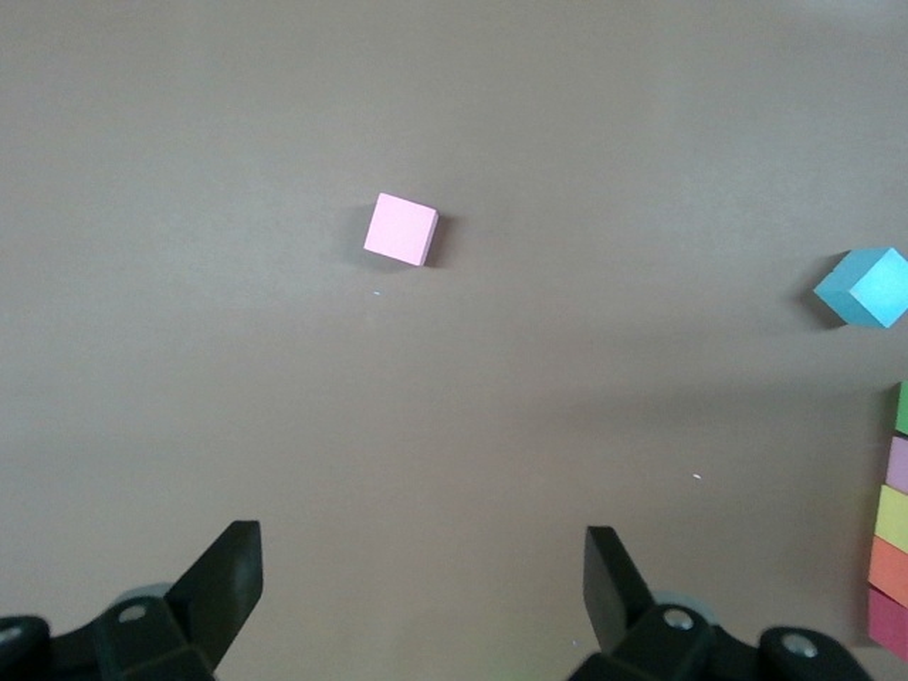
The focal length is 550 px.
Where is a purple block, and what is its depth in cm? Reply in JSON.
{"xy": [402, 226], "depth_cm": 55.8}
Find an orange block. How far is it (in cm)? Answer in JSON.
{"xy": [887, 559], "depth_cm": 64.4}
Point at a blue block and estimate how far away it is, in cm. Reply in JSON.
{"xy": [866, 290], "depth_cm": 56.2}
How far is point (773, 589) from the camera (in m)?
0.67
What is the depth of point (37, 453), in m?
0.66
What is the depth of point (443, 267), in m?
0.63
